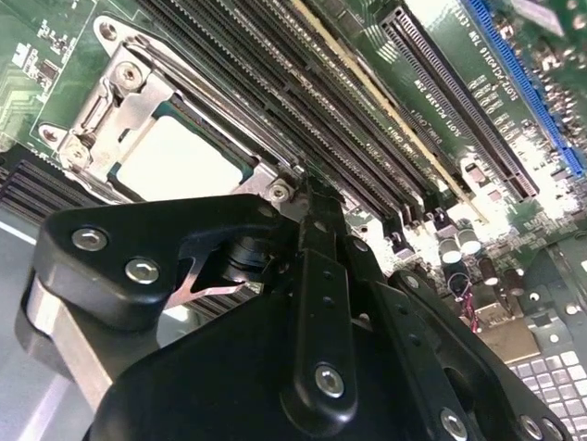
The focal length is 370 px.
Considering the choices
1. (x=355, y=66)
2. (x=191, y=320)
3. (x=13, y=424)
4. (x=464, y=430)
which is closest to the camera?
(x=464, y=430)

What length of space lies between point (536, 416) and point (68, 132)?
0.17 m

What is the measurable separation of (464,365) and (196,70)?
12.0 centimetres

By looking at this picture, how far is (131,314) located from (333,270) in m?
0.05

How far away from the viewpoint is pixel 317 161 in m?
0.15

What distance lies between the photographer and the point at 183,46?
0.12m

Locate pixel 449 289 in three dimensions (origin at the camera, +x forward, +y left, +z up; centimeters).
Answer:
(17.5, -7.4, -3.3)

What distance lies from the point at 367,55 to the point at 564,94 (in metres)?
0.06

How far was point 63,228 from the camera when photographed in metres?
0.07

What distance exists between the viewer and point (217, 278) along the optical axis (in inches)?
4.15

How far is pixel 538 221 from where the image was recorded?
6.22 inches

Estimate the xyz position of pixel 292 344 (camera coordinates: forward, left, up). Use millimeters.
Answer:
(69, 0, -23)

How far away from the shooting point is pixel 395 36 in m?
0.11

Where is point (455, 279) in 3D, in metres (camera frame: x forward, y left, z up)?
(0.173, -0.076, -0.028)

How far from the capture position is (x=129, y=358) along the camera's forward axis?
65mm

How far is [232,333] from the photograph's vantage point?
7.1 centimetres

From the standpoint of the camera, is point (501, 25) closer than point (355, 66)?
Yes

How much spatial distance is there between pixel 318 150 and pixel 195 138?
0.152 ft

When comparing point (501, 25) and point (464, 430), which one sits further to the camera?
point (501, 25)

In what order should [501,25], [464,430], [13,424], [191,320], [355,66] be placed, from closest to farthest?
[464,430]
[501,25]
[355,66]
[13,424]
[191,320]

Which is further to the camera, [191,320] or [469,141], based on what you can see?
[191,320]

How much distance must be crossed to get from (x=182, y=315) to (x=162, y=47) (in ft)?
0.52

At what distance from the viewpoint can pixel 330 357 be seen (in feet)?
0.22
